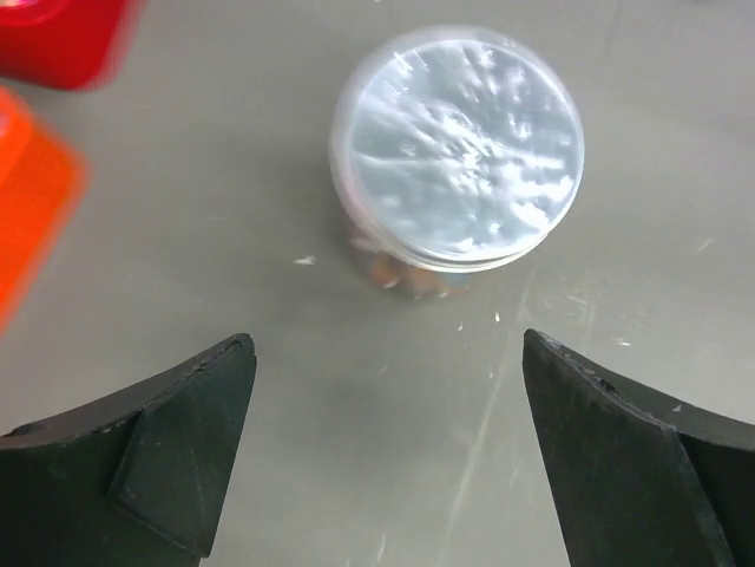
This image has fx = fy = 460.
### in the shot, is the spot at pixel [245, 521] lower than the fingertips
Yes

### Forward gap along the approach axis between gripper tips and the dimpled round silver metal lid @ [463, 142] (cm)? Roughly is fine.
6cm

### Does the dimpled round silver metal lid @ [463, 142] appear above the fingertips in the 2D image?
Yes

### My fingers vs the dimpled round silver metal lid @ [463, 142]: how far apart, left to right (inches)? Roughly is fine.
Right: 1in

